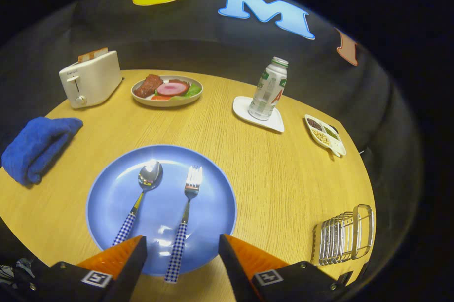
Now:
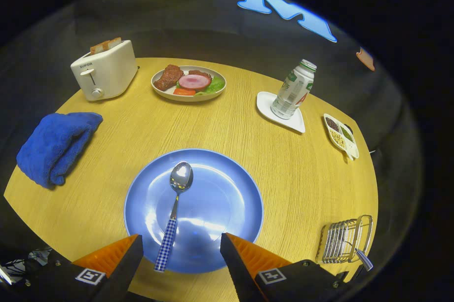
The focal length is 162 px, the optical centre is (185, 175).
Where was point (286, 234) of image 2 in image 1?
[271, 235]
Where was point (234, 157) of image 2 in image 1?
[206, 156]
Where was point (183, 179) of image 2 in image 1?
[151, 176]
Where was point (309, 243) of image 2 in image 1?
[300, 244]
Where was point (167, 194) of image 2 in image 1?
[133, 191]
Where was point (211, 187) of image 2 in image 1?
[181, 184]
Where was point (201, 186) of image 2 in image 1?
[170, 183]
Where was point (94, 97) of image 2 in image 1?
[78, 104]
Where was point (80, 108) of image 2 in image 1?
[64, 114]
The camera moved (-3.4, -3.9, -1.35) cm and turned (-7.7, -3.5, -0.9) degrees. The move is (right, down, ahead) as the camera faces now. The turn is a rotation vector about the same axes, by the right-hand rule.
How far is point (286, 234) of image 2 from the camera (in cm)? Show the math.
In image 1: (271, 235)
Lens distortion: too large to triangulate
Estimated depth ≈ 22.1 cm
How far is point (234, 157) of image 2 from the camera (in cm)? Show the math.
In image 1: (206, 156)
Lens distortion: small
Corrected for the turn = (206, 156) rotated by (7.7, 3.5, 0.9) degrees = (217, 134)
Disparity in y = 134 - 157 = -23 px
Pixels from centre = 134 - 175 = -41 px
Depth = (focal length * move down - pixels from centre * move ahead) / disparity = (162 * (-3.9) - (-41) * (-1.35)) / (-23) = (-631.8 - 55.35) / (-23) = -687.15 / (-23) = 29.9 cm
